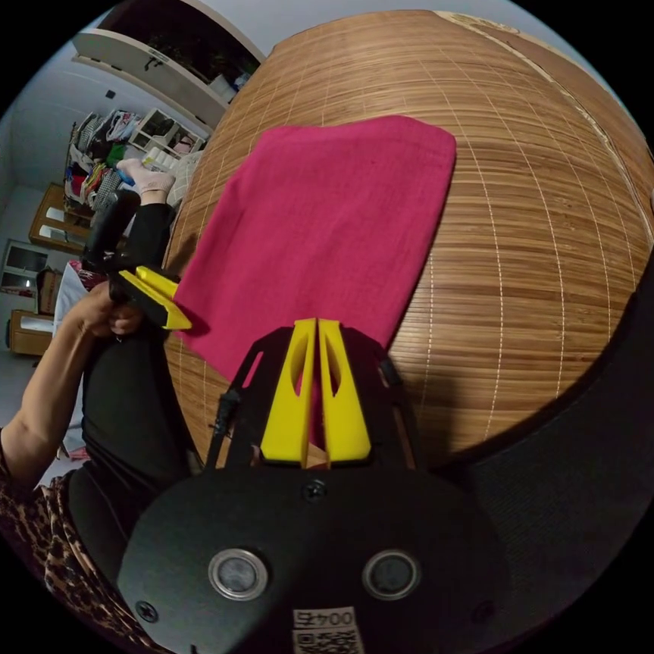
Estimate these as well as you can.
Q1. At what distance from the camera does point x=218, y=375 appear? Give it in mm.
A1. 286

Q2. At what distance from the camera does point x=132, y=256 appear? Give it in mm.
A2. 422

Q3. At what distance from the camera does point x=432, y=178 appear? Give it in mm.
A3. 175

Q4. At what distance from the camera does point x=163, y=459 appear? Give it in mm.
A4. 263

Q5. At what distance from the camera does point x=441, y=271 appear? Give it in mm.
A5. 182

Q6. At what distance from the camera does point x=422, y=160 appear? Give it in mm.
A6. 175

